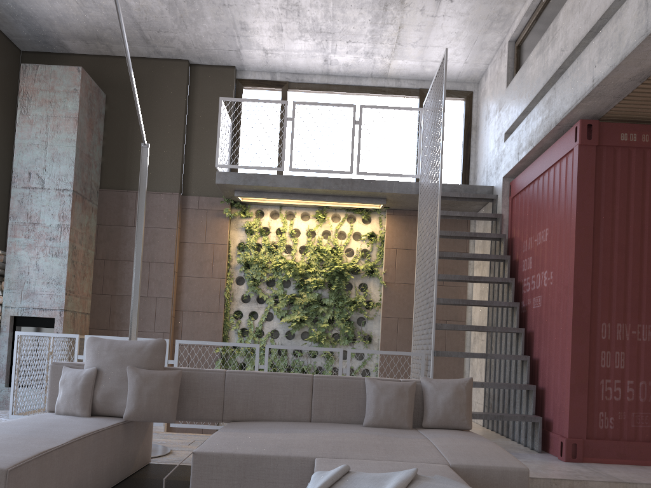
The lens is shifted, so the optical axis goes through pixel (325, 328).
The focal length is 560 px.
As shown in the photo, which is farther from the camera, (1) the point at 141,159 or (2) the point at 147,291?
(2) the point at 147,291

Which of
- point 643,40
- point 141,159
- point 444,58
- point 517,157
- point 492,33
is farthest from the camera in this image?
point 492,33

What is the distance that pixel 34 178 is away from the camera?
7257 mm

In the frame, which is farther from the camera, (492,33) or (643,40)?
(492,33)

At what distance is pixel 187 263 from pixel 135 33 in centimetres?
315

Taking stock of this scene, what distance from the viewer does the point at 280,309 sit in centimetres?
814

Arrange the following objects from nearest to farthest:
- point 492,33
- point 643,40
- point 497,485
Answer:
1. point 497,485
2. point 643,40
3. point 492,33

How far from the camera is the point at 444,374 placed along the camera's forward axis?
26.4 feet

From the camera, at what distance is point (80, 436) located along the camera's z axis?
2.98 m

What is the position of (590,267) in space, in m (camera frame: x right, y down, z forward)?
(2.39, -0.54, 5.03)

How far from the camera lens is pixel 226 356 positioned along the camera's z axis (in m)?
8.22

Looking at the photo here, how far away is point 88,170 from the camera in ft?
25.2

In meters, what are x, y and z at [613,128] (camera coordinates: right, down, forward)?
(2.63, -1.82, 5.08)

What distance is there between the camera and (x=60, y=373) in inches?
154

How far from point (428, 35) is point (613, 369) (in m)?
4.88

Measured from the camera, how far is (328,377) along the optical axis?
12.9 ft

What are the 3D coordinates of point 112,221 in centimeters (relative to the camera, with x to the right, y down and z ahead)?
(-307, -154, 804)

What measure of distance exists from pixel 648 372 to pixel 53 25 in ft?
27.1

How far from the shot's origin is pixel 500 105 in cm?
722

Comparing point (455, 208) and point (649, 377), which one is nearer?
point (649, 377)

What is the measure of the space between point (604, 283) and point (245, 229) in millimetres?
5062

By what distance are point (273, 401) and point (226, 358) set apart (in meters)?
4.43

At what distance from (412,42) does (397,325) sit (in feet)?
12.5
